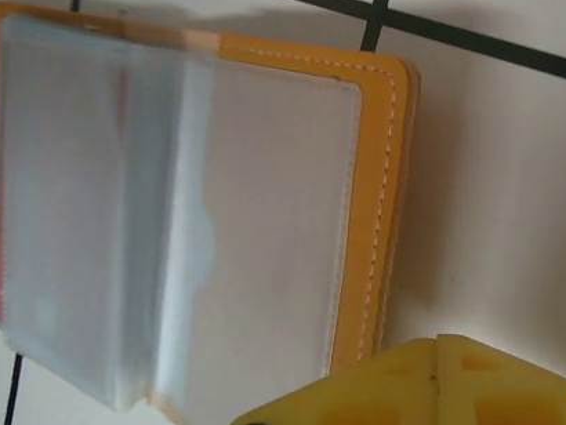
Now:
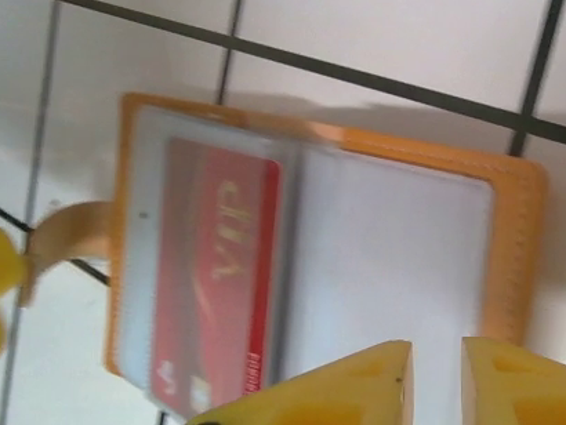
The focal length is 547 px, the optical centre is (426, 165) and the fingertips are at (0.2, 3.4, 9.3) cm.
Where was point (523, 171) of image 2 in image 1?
[392, 70]
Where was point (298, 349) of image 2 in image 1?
[176, 281]
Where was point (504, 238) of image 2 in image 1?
[372, 147]
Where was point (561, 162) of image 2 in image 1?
[417, 55]
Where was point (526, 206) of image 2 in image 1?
[395, 109]
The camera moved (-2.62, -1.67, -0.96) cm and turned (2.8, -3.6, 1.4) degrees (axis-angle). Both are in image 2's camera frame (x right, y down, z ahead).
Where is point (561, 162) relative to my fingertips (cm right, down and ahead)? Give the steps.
In image 1: (417, 55)
Lens distortion: small
Without the rotation = (417, 55) rotated by (-2.8, 3.6, -1.4) degrees = (449, 82)
Disparity in x = 449 - 561 = -112 px
Pixels from centre = 449 - 426 = 23 px
Depth = (focal length × move right - pixels from centre × move ahead) / disparity = (547 × (-2.62) - 23 × (-0.96)) / (-112) = (-1433.14 - (-22.08)) / (-112) = -1411.06 / (-112) = 12.6 cm
Right of the camera = (x - centre x) × depth / focal length = (561 - 426) × 12.6 / 547 = 3.1 cm
Down from the camera = (y - centre y) × depth / focal length = (162 - 165) × 12.6 / 547 = -0.1 cm
From the fingertips = (right, down, depth) - fingertips = (3.1, -0.1, 12.6) - (0.2, 3.4, 9.3) = (2.9, -3.5, 3.3) cm
Is that point where the fingertips would close? no
